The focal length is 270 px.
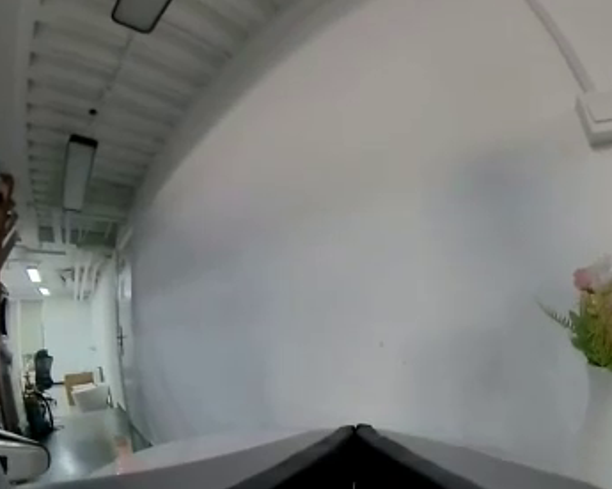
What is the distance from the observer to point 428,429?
414mm

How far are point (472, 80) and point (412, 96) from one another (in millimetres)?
143

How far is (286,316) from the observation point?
29.76 inches

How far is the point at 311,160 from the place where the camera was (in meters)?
0.784

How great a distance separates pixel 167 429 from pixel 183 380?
649 millimetres

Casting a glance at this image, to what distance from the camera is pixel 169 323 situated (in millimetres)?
1466

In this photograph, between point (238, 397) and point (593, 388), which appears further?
point (238, 397)

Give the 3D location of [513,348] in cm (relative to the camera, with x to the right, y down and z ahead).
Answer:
(34.8, 16.7, 34.3)

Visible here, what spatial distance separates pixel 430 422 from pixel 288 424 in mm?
455

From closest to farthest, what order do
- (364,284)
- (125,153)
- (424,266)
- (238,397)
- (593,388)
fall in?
(593,388) < (424,266) < (364,284) < (238,397) < (125,153)

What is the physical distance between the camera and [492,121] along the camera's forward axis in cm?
43.7

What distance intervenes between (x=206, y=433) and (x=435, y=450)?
113.0cm

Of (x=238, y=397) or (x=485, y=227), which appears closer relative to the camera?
(x=485, y=227)

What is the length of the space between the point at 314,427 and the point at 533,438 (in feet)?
1.754

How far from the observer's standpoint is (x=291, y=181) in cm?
82.8

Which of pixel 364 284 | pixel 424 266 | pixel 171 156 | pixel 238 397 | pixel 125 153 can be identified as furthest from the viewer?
pixel 125 153

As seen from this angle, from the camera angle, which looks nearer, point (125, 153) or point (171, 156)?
point (171, 156)

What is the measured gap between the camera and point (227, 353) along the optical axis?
967mm

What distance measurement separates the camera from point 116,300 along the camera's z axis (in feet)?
9.731

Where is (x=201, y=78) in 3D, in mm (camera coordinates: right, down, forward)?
(-677, -1047, 1602)

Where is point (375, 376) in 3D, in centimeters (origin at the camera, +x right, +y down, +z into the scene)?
(14.6, 28.9, 52.4)

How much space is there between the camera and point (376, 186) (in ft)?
1.987

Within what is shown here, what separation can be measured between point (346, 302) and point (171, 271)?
1248mm
